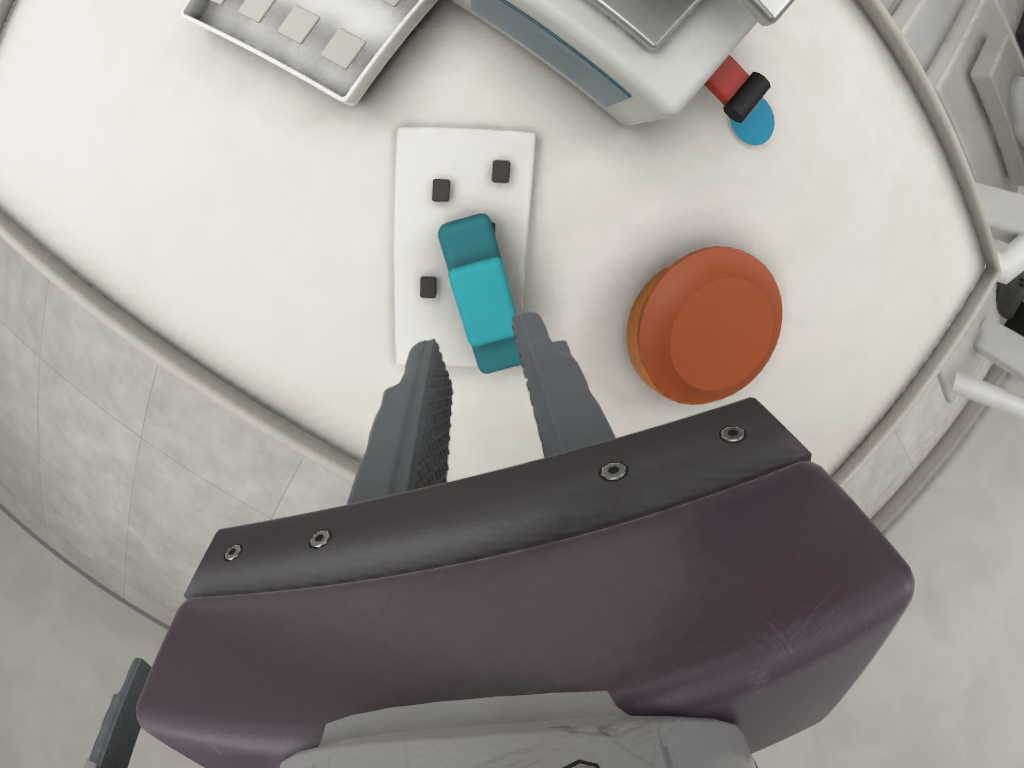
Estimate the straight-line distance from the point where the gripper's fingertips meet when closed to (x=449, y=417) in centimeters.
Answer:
3.2

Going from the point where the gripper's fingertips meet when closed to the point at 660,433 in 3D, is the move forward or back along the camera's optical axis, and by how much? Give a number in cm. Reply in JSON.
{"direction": "back", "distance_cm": 11.1}

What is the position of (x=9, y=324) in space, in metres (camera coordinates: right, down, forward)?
(-2.025, -0.240, 1.021)

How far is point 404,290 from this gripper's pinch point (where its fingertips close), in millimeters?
162

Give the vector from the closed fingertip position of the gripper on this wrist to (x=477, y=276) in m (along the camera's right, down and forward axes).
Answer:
(-0.009, -0.055, 0.097)

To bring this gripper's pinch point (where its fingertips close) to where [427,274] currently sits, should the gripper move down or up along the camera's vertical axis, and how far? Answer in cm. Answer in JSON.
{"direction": "up", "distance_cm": 6.6}

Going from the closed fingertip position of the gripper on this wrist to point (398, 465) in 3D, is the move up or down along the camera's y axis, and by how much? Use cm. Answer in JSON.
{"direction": "down", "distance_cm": 3.2}

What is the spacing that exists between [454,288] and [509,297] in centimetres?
3.6

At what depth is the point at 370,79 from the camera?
0.787 feet

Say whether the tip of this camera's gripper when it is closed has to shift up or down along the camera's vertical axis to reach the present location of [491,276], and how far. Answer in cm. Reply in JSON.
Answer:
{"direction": "up", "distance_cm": 5.5}

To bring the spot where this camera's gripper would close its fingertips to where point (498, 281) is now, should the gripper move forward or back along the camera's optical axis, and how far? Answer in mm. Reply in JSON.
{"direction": "forward", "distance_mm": 100}

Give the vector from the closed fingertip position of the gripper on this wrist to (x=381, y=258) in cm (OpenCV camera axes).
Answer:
(-8.3, -7.9, 13.1)

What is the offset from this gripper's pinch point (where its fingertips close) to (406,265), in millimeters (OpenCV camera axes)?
(-63, -73, 129)

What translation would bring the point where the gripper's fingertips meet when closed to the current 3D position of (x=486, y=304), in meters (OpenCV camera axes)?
(-0.004, -0.039, 0.106)

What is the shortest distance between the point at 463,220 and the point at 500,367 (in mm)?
106

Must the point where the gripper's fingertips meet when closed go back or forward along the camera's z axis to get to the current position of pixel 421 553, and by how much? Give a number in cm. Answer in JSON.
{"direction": "back", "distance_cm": 12.2}

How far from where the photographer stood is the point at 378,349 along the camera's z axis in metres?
0.348

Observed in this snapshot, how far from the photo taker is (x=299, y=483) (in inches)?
56.58

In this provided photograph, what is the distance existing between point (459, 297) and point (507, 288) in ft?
0.103

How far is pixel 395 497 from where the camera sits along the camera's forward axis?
7.7 centimetres
